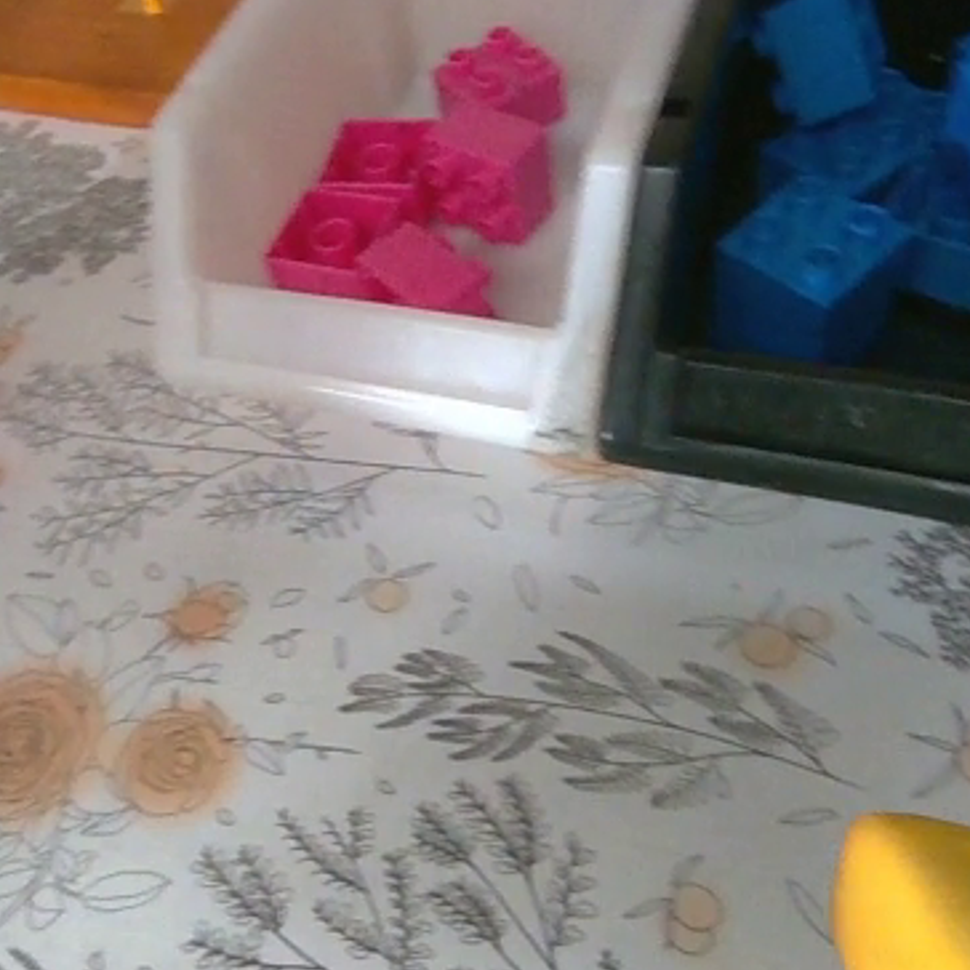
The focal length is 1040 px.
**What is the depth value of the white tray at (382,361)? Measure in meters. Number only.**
0.256

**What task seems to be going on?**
Toy building blocks seem to be getting sorted into bins by colour.

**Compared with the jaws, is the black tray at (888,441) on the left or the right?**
right

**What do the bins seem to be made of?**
Hard plastic

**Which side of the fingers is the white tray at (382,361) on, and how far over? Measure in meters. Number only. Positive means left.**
-0.005

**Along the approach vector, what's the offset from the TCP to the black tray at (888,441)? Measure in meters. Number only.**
0.127

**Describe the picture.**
A white bin of pink toy bricks sits beside a black bin of blue ones on a floral-patterned cloth, with part of a yellow object at the lower right edge.

